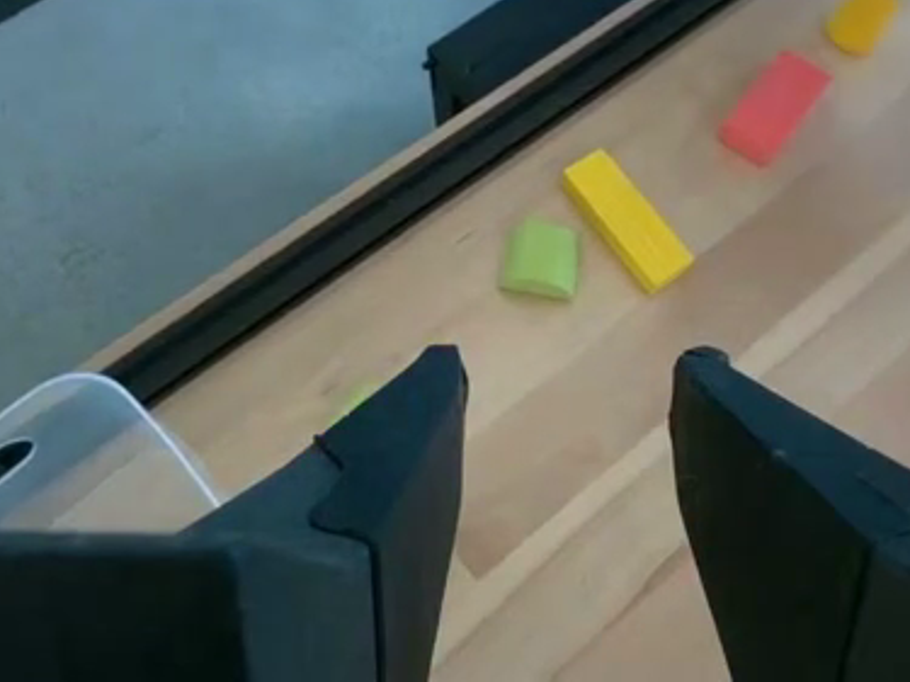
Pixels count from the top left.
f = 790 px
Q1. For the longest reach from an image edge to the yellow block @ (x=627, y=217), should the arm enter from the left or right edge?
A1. left

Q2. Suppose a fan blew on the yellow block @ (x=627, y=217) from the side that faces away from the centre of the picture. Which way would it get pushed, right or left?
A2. left

